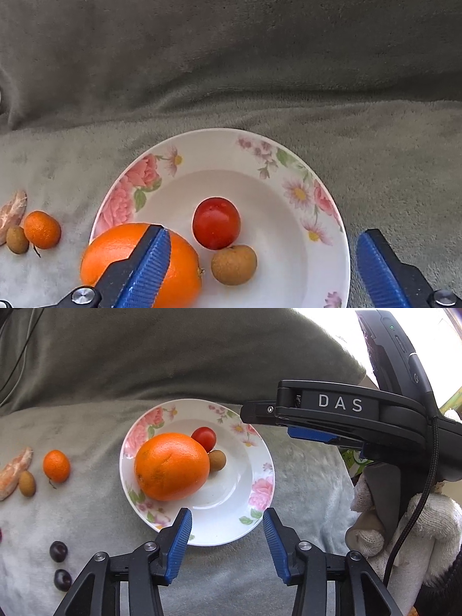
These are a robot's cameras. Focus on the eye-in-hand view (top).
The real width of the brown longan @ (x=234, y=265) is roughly 29mm.
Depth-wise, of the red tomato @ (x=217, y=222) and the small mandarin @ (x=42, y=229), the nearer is the red tomato.
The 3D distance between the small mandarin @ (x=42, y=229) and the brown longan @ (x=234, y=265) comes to 185mm.
